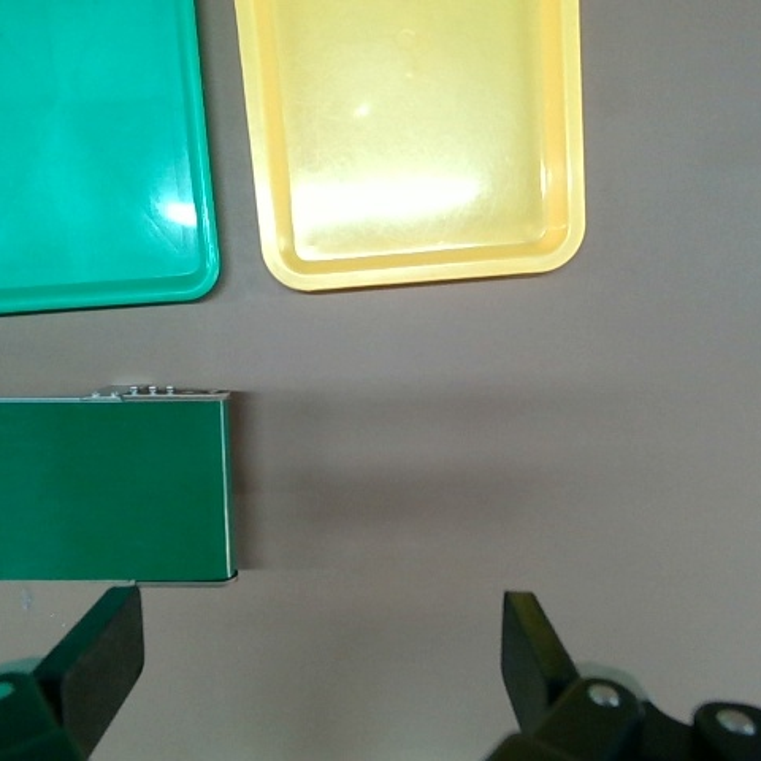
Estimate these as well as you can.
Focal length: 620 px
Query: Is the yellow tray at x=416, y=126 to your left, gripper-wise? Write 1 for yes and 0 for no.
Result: 0
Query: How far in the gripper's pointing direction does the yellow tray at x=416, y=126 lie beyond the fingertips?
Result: 0.376 metres.
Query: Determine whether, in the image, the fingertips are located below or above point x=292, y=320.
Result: Below.
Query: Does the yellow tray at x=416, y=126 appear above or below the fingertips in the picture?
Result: Above.
